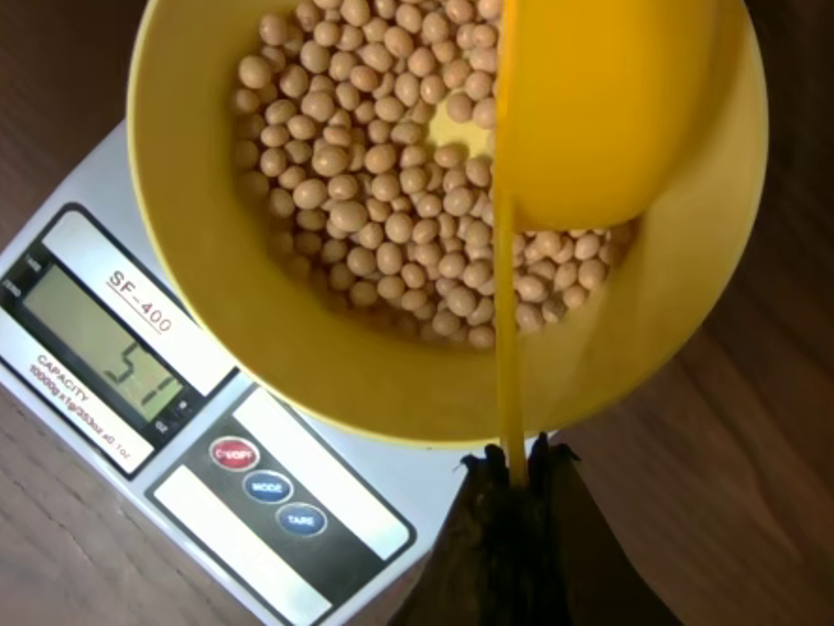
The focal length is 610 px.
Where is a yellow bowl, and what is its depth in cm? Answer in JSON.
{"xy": [404, 391], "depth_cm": 13.3}
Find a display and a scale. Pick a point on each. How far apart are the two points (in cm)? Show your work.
Display: at (59, 303), depth ≈ 17.7 cm
Scale: at (301, 504), depth ≈ 18.5 cm
Gap across the image ≈ 9.2 cm
Depth gap = 18.5 - 17.7 = 0.8 cm
Straight-line distance = sqrt(gap across the image^2 + depth gap^2) = sqrt(9.2^2 + 0.8^2) = 9.2 cm
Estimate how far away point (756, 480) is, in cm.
21.0
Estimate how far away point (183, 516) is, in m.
0.187
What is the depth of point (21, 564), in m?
0.203
